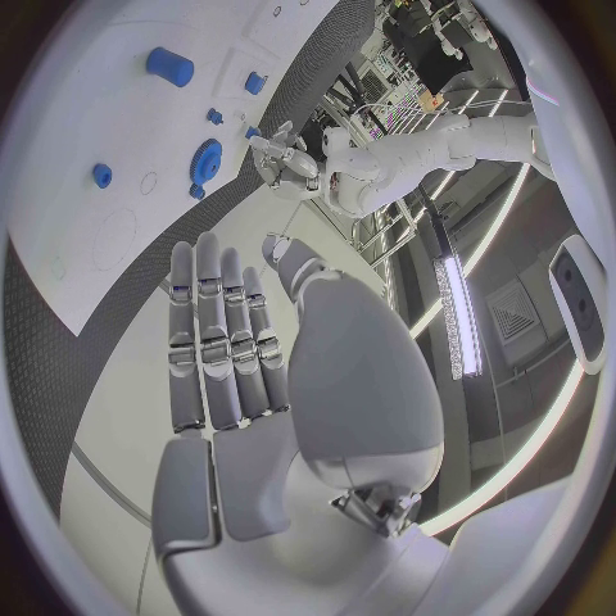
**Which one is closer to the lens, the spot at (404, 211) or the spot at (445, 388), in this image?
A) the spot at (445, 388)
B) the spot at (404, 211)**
B

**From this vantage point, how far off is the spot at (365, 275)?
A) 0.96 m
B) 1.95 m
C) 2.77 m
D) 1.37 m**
D

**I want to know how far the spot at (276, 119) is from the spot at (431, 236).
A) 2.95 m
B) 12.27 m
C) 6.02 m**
A

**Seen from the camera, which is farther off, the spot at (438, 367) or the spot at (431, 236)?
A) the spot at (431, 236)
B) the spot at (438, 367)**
A

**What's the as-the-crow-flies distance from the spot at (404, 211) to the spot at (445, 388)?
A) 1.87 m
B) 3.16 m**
A

